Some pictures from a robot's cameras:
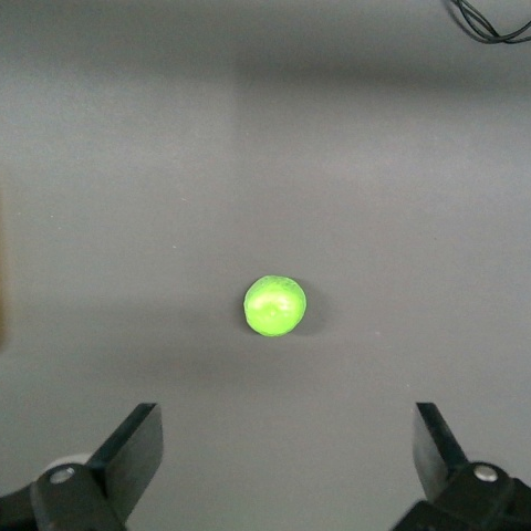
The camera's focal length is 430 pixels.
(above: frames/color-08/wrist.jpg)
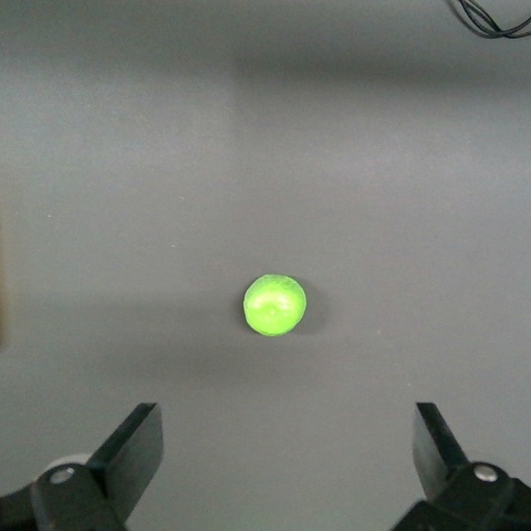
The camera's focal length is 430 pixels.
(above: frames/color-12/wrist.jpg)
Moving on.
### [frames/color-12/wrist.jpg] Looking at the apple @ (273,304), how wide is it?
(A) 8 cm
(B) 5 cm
A

